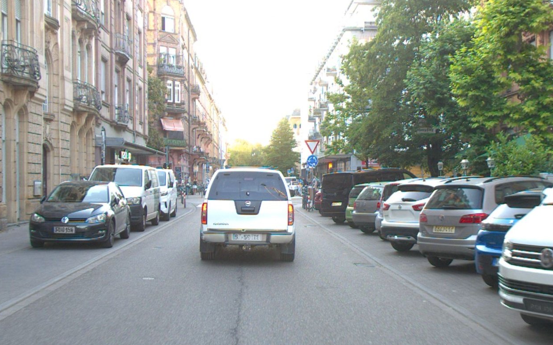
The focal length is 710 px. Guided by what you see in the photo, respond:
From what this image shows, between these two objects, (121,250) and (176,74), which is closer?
(121,250)

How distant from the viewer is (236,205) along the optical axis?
12946 mm

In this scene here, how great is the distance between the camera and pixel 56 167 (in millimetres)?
26764

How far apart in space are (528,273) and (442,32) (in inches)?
997

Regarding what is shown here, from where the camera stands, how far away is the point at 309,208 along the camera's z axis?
121 ft

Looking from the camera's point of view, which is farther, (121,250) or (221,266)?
(121,250)

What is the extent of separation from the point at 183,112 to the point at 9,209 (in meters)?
50.5

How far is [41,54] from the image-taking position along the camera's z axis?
78.9 feet

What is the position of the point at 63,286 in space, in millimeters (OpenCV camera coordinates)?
(-3057, 1568, 10370)

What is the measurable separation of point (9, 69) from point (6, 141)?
206 centimetres

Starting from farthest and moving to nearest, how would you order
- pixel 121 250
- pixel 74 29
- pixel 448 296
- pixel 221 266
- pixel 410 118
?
pixel 410 118 → pixel 74 29 → pixel 121 250 → pixel 221 266 → pixel 448 296

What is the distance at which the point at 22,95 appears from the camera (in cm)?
2184

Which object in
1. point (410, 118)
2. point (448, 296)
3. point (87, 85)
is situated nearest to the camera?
point (448, 296)

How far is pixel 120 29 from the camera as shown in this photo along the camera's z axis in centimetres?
3973

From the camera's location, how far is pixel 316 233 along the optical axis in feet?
73.0

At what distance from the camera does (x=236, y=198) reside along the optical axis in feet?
42.7

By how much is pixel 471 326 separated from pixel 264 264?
6333mm

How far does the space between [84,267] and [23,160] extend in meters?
11.7

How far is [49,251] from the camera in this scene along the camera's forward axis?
15.4 meters

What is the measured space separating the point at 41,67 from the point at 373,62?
58.6ft

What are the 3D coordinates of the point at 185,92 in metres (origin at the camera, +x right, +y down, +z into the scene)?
(-9.88, -8.37, 78.45)

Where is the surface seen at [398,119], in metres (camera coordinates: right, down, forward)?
(6.02, -2.50, 35.12)
